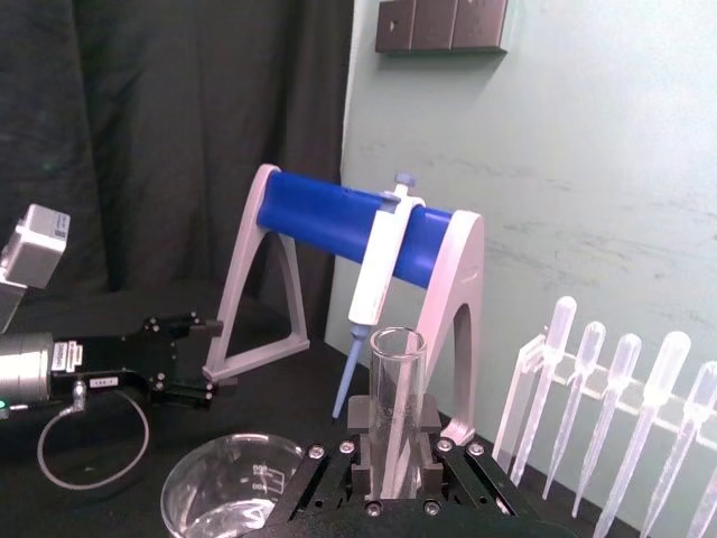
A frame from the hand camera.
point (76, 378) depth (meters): 0.369
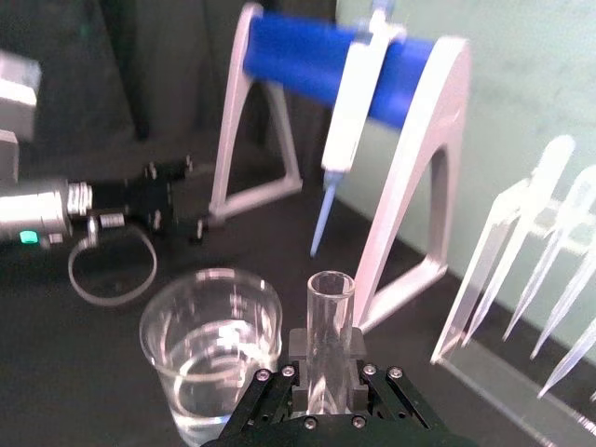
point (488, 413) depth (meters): 0.316
